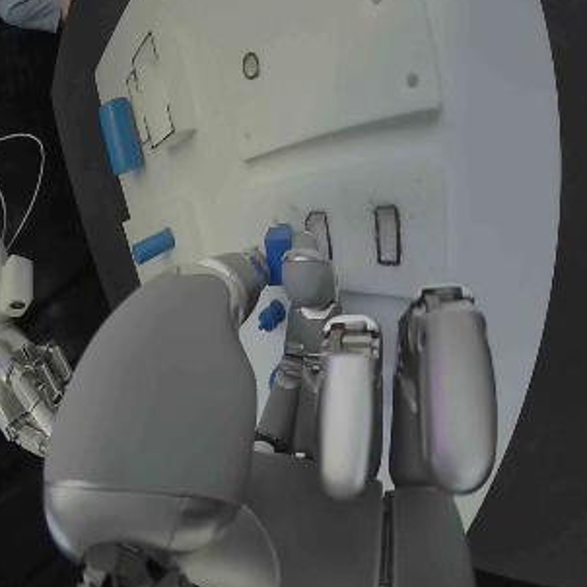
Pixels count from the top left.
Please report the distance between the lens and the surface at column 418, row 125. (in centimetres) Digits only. 10.5
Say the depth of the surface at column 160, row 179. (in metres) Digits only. 0.217
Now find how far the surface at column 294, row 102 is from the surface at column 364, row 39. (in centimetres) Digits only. 4.3
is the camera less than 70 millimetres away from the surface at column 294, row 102 no
